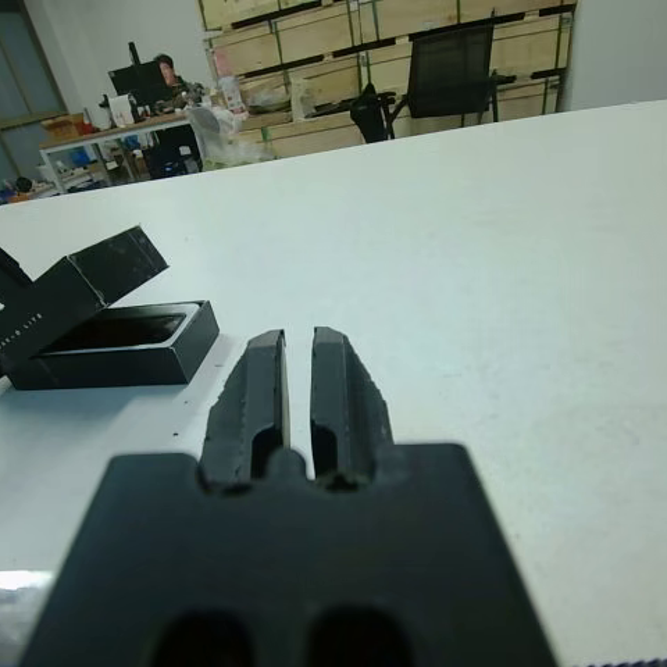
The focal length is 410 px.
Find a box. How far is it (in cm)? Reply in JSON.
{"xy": [136, 346], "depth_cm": 21.0}
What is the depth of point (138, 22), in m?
3.596
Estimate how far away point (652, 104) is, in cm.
50.9
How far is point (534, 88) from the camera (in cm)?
214.5
